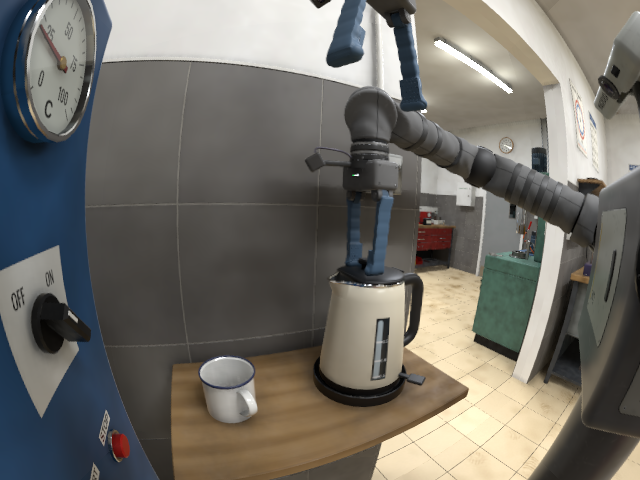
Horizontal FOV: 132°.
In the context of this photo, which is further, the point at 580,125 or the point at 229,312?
the point at 580,125

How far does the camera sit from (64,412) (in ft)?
0.296

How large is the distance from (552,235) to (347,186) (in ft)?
5.950

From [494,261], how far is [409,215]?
1.931 meters

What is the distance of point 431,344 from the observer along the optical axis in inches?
90.12

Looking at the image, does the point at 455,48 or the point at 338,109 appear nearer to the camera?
the point at 338,109

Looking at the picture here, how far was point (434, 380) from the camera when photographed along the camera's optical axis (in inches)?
18.63

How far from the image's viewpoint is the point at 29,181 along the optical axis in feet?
0.280

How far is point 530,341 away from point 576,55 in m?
2.691

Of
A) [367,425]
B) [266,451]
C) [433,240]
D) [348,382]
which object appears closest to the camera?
[266,451]

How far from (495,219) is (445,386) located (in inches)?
190.76

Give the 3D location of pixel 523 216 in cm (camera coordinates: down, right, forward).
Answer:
(-21.1, 182.5, 203.2)

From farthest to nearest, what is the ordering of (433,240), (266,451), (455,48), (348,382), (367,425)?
(433,240)
(455,48)
(348,382)
(367,425)
(266,451)

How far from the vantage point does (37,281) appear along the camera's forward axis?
0.308ft

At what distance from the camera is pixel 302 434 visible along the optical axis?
34.2cm

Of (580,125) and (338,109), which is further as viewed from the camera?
(580,125)

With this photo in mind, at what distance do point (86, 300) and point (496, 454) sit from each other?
1.767 m

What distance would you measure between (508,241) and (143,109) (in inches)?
201.41

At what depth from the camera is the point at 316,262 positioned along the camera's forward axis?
23.13 inches

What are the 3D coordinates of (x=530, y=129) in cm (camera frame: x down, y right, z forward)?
(-186.2, 354.6, 349.6)

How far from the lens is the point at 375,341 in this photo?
0.409m

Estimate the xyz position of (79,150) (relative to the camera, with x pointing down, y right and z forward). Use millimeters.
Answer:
(-67, -180, 146)

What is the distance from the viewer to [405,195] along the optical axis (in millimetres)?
665
